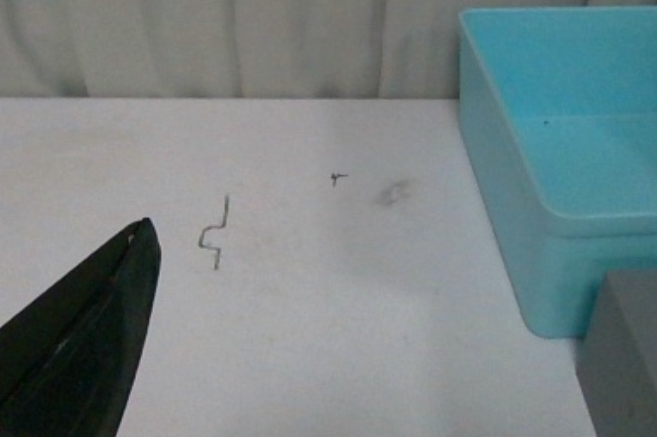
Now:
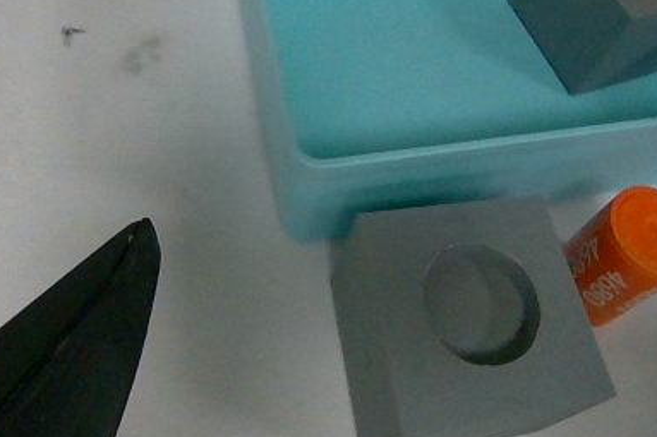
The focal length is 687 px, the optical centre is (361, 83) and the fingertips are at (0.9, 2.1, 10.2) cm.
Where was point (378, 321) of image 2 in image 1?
[638, 349]
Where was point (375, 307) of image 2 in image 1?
[633, 338]
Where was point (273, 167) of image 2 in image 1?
[514, 265]
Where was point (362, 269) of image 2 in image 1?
[615, 315]
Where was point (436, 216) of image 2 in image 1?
out of view
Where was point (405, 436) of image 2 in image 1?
out of view
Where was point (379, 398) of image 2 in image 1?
[647, 432]
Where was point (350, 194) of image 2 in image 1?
[593, 264]
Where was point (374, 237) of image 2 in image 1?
[623, 287]
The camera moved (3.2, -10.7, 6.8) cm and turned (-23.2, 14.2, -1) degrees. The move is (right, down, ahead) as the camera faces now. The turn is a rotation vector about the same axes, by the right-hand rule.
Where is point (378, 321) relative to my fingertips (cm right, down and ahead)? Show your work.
Match in image 1: (638, 349)
Lens distortion: small
Corrected for the turn = (638, 349) rotated by (23.2, -14.2, 1) degrees = (440, 53)
Shift in y = 53 - 321 = -268 px
Pixels from centre = 53 - 83 = -30 px
Depth = (focal length * move down - pixels from centre * move ahead) / shift = (687 * (-10.7) - (-30) * 6.8) / (-268) = (-7350.9 - (-204)) / (-268) = -7146.9 / (-268) = 26.7 cm
Right of the camera = (x - centre x) * depth / focal length = (378 - 361) * 26.7 / 687 = 0.7 cm
Down from the camera = (y - centre y) * depth / focal length = (321 - 83) * 26.7 / 687 = 9.2 cm
Offset = (right, down, depth) - fingertips = (0.7, 9.2, 26.7) - (0.9, 2.1, 10.2) = (-0.2, 7.1, 16.5) cm
Would the fingertips close on that exact spot? no
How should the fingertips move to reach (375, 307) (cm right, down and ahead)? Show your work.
Match in image 1: (633, 338)
Lens distortion: small
Corrected for the turn = (633, 338) rotated by (23.2, -14.2, 1) degrees = (437, 44)
Shift in y = 44 - 307 = -263 px
Pixels from centre = 44 - 83 = -39 px
Depth = (focal length * move down - pixels from centre * move ahead) / shift = (687 * (-10.7) - (-39) * 6.8) / (-263) = (-7350.9 - (-265.2)) / (-263) = -7085.7 / (-263) = 26.9 cm
Right of the camera = (x - centre x) * depth / focal length = (375 - 361) * 26.9 / 687 = 0.5 cm
Down from the camera = (y - centre y) * depth / focal length = (307 - 83) * 26.9 / 687 = 8.8 cm
Offset = (right, down, depth) - fingertips = (0.5, 8.8, 26.9) - (0.9, 2.1, 10.2) = (-0.4, 6.7, 16.7) cm
Would the fingertips close on that exact spot? no
